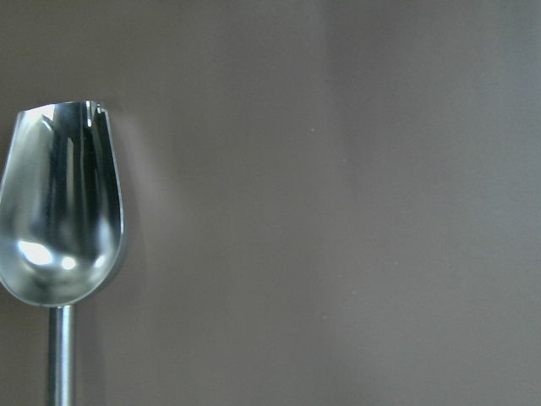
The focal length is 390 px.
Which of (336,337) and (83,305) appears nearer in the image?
(336,337)

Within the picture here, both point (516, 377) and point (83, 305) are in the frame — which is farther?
point (83, 305)

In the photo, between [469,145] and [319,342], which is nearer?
[469,145]

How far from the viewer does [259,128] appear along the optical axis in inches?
11.19

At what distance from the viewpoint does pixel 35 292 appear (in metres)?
0.284

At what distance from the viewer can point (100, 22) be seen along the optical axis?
29.4 cm

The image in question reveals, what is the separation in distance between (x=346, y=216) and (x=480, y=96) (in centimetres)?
12.1

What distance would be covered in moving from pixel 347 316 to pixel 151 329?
0.150 m

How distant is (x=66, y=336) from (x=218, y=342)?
120mm

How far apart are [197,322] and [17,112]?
217 mm

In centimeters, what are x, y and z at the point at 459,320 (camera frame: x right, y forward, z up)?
(13.1, 27.3, -8.3)

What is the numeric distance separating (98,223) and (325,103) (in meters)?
0.185

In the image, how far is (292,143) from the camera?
0.925ft

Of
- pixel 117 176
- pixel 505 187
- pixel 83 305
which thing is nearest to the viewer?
pixel 505 187

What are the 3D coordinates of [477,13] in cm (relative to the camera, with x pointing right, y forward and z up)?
(13.8, 26.1, 12.6)

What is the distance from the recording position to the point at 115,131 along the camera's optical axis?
0.297 meters

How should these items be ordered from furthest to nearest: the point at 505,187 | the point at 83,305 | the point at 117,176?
the point at 83,305, the point at 117,176, the point at 505,187

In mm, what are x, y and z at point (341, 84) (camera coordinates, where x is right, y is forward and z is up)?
(49, 275, 83)

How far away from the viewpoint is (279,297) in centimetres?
28.9

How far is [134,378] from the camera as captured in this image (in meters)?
0.307

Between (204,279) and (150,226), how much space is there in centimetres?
5.8

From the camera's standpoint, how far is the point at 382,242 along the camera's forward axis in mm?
277

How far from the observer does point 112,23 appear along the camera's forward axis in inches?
11.55
